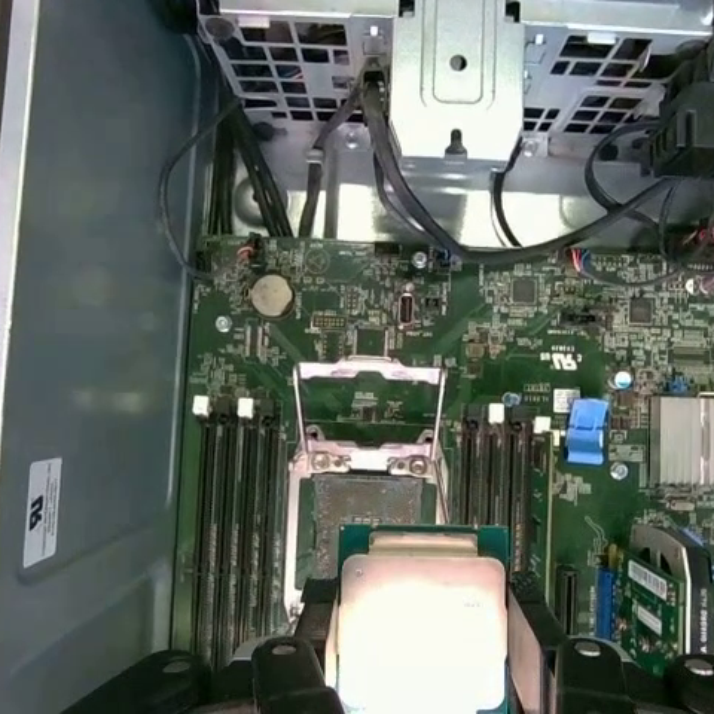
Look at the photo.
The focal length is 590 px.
To approach the finned heatsink from the side facing the blue clip, do I come in from the left or right, in the camera view?
Answer:
left
Would cropping away the right half of this picture keep the finned heatsink in view?
Answer:
no
Which vertical edge of the picture, left or right, is nearest to the blue clip?
Answer:
right
